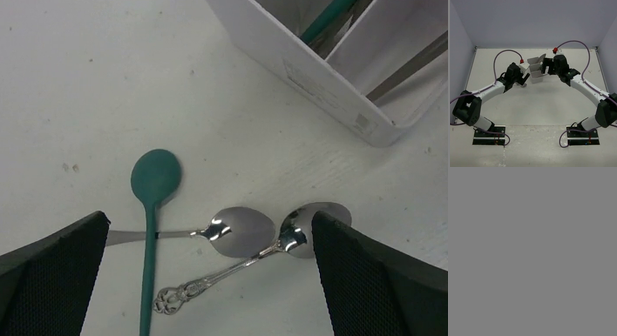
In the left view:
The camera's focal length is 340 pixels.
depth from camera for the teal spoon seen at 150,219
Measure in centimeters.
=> approx. 26.7 centimeters
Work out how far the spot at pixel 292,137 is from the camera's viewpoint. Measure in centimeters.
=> approx. 24.9 centimeters
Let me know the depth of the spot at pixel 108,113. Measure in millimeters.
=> approx. 299 millimeters
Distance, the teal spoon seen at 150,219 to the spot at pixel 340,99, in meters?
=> approx. 0.166 meters
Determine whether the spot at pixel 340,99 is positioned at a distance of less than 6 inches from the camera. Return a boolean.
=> false
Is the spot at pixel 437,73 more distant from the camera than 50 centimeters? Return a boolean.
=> false
